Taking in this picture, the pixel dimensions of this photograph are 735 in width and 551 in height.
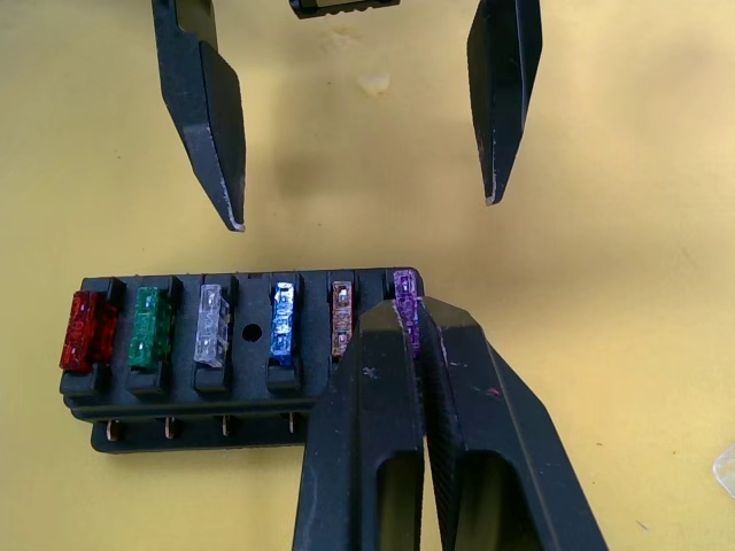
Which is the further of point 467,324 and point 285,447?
point 285,447

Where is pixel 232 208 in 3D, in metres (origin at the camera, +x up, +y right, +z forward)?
(0.019, -0.036, 0.123)

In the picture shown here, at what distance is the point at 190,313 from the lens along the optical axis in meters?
0.12

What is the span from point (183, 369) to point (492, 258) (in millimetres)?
96

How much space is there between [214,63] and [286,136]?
50 millimetres

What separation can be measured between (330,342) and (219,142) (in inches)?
2.28

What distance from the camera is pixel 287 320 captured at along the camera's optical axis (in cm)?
10.5

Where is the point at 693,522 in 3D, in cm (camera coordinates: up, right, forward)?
(-6.3, 8.4, 11.9)

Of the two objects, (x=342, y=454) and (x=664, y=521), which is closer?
(x=342, y=454)

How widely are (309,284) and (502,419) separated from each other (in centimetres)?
6.7

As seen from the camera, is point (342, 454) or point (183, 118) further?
point (183, 118)

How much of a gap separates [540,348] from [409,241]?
0.05m

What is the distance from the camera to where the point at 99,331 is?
11.0 centimetres

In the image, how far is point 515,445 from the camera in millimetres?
60

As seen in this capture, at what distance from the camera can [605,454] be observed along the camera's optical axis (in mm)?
125

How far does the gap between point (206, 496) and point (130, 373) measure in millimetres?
41

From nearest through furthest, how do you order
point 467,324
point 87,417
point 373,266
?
point 467,324 → point 87,417 → point 373,266

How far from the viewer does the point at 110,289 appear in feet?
0.37

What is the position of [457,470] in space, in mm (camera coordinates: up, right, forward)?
(-25, 12, 60)

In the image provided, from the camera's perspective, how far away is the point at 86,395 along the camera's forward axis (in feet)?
0.35

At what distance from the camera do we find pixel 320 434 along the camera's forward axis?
0.210 ft

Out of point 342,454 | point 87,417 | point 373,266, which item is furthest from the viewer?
point 373,266

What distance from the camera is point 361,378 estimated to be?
6.9 cm
